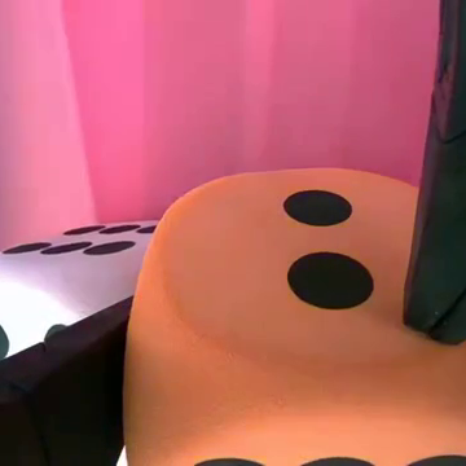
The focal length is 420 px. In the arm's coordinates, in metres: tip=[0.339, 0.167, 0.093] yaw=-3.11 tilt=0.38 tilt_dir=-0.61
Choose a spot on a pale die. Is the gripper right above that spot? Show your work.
Pale die: at (21, 291)
Spot straight below the gripper: (309, 310)
Gap right in the picture ≈ -0.091 m
Gap up in the picture ≈ -0.001 m
Picture right, in the arm's axes = (cos(yaw), sin(yaw)) = (cos(-3.11), sin(-3.11)) = (-1.000, -0.032)
Picture up, in the arm's axes = (-sin(yaw), cos(yaw)) = (0.032, -1.000)
Move = gap right · picture right + gap up · picture up = -0.091 · (-1.000, -0.032) + (-0.001) · (0.032, -1.000) = (0.091, 0.004) m
New position = tip + move = (0.339, 0.167) + (0.091, 0.004) = (0.430, 0.171) m
Distance to move = √(0.091² + 0.004²) = 0.091 m
Lined up (within 0.02 m)? 0.091 ≥ 0.02, so no
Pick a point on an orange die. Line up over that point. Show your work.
Orange die: at (319, 337)
Spot straight below the gripper: (309, 310)
Gap right in the picture ≈ 0.010 m
Gap up in the picture ≈ 0.007 m, after correcting for the viewing angle (in raw pixels, the point is below the landing spot)
Picture right, in the arm's axes = (cos(yaw), sin(yaw)) = (cos(-3.11), sin(-3.11)) = (-1.000, -0.032)
Picture up, in the arm's axes = (-sin(yaw), cos(yaw)) = (0.032, -1.000)
Move = gap right · picture right + gap up · picture up = 0.010 · (-1.000, -0.032) + 0.007 · (0.032, -1.000) = (-0.010, -0.007) m
New position = tip + move = (0.339, 0.167) + (-0.010, -0.007) = (0.329, 0.160) m
Distance to move = √((-0.010)² + (-0.007)²) = 0.012 m
Lined up already (within 0.02 m)? 0.012 < 0.02, so yes
